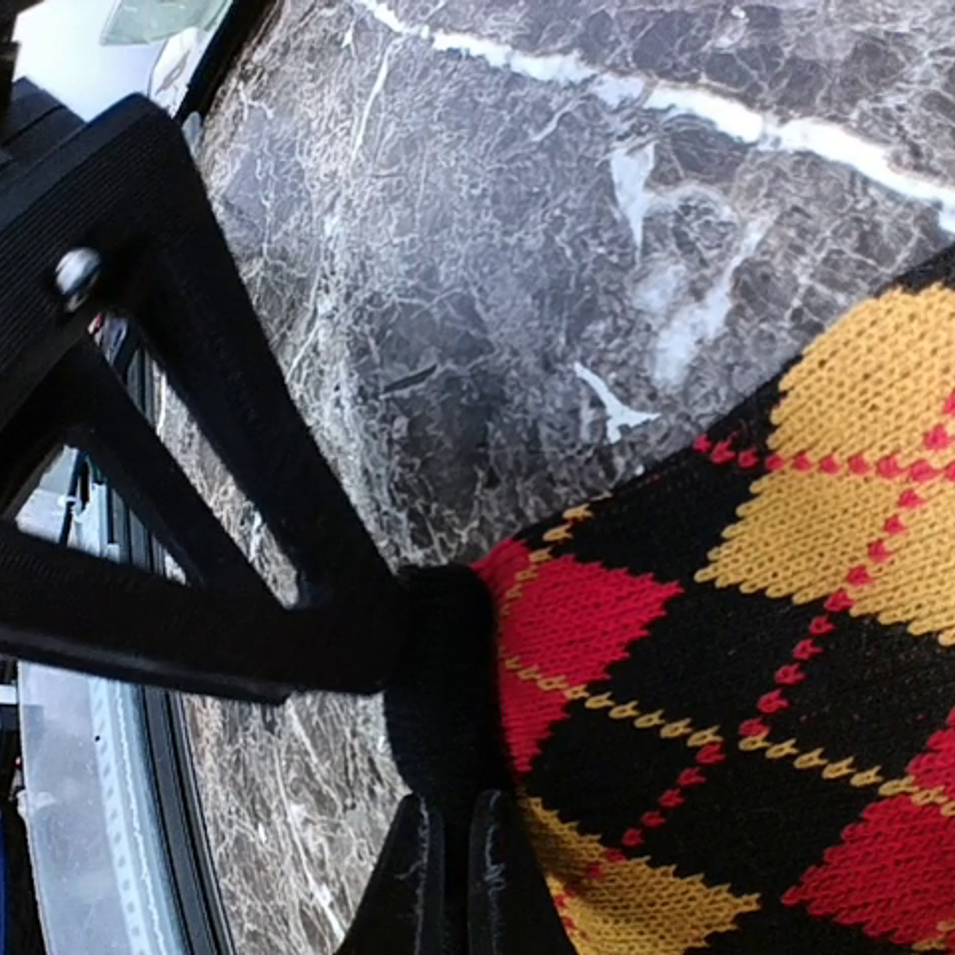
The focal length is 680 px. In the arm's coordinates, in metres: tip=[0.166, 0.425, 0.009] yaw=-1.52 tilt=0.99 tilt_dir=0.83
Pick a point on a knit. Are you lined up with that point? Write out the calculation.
Knit: at (802, 677)
Going straight down, the gripper lands at: (494, 814)
Gap right in the image ≈ 0.051 m
Gap up in the image ≈ 0.024 m
Image right, in the arm's axes = (cos(yaw), sin(yaw)) = (cos(-1.52), sin(-1.52)) = (0.051, -0.999)
Image up, in the arm's axes = (-sin(yaw), cos(yaw)) = (0.999, 0.051)
Move = gap right × image right + gap up × image up = 0.051 × (0.051, -0.999) + 0.024 × (0.999, 0.051) = (0.027, -0.050) m
Goal = tip + move = (0.166, 0.425) + (0.027, -0.050) = (0.193, 0.375) m
Length of the move = √(0.027² + (-0.050)²) = 0.057 m
Lined up (within 0.02 m)? 0.057 ≥ 0.02, so no
